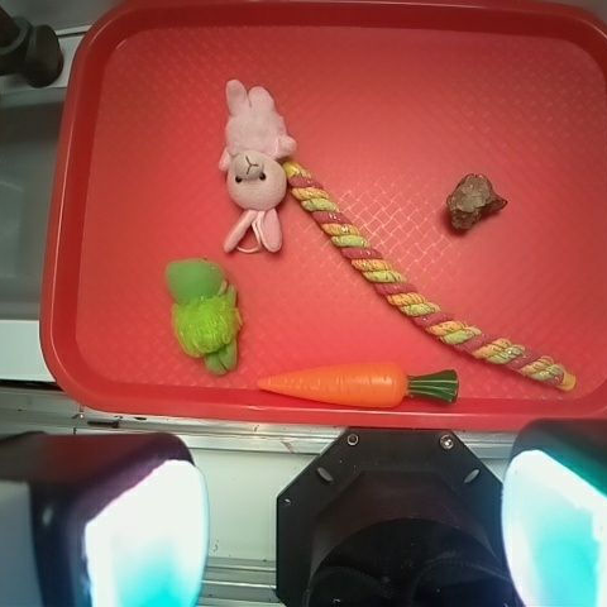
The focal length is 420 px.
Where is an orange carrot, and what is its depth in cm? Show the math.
Position in the image: (357, 385)
Endpoints: (258, 385), (458, 385)
Size in the image = 458 - 258 = 200 px
Actual size ≈ 12.9 cm
Distance from the camera = focal length × actual size / size in the image = 420 × 12.9 / 200 = 27.1 cm
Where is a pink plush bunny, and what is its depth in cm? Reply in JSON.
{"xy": [256, 165], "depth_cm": 27.0}
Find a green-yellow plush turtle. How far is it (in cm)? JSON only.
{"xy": [200, 316], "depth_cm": 26.6}
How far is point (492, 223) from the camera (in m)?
0.291
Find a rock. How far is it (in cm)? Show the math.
Position in the image: (474, 201)
Endpoints: (449, 212), (493, 187)
Size in the image = √((493 - 449)² + (212 - 187)²) = 51 px
Actual size ≈ 3.2 cm
Distance from the camera = focal length × actual size / size in the image = 420 × 3.2 / 51 = 26.4 cm
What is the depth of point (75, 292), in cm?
29.0
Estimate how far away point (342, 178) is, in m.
0.295
